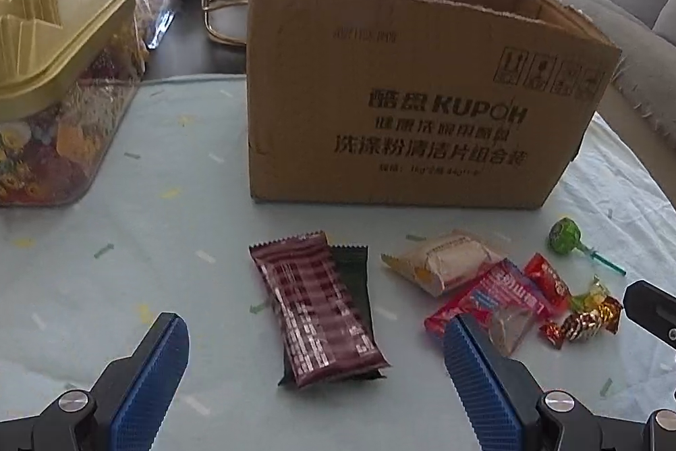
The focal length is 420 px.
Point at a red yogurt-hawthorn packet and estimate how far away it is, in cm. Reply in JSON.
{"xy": [326, 337], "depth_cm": 19.7}
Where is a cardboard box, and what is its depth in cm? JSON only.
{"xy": [401, 78], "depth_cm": 21.3}
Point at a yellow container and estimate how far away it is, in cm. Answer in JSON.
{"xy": [30, 99], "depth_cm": 19.8}
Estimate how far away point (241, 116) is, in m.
0.35
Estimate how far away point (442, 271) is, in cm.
21.9
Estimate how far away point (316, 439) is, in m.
0.18
